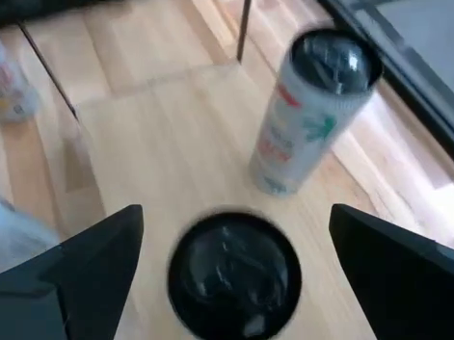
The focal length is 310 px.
Operator: Is the width of the white palm-print can above 0.9 inches?
Robot: Yes.
